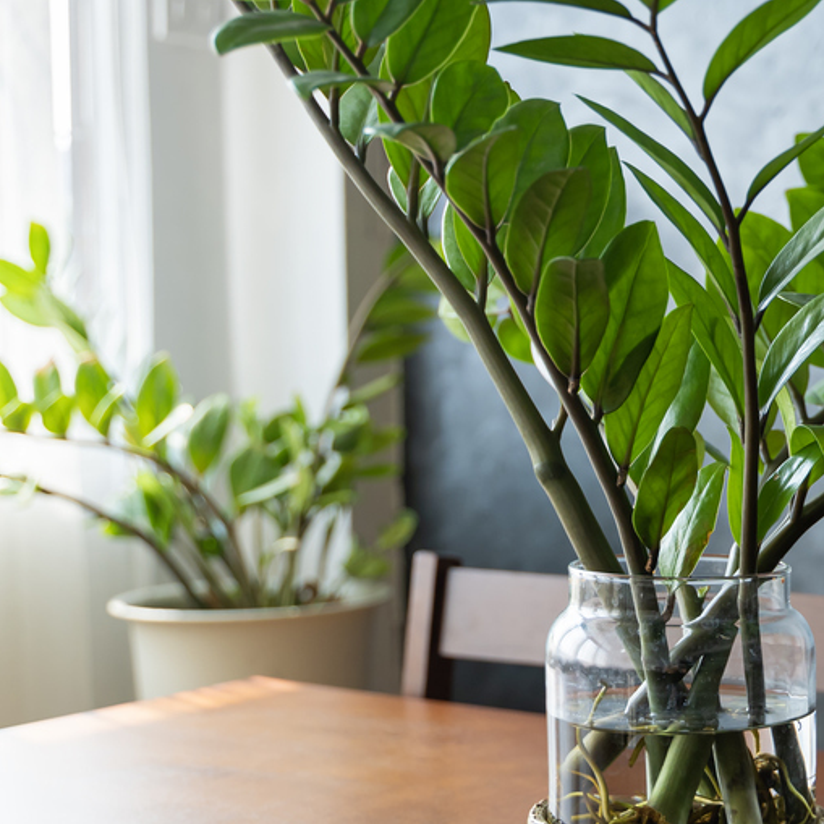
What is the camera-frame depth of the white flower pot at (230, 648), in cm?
205.5
